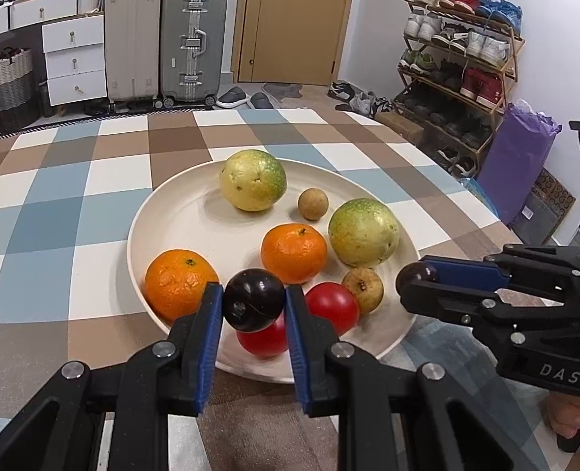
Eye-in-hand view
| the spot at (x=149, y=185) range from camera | 0.281 metres. |
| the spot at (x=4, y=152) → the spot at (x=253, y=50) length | 2.282 metres. |
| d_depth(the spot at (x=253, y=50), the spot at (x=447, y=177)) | 1.648 metres. |
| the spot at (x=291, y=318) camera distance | 0.099 metres. |
